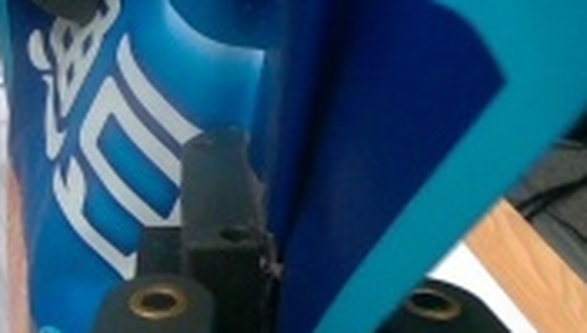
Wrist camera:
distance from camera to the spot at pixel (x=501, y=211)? ~58.6cm
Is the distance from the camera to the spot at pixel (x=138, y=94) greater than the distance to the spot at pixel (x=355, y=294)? yes
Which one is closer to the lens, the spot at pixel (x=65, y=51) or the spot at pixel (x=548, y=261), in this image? the spot at pixel (x=65, y=51)
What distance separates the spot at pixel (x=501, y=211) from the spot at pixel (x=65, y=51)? ~48.6cm
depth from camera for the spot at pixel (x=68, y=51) ~14.8cm
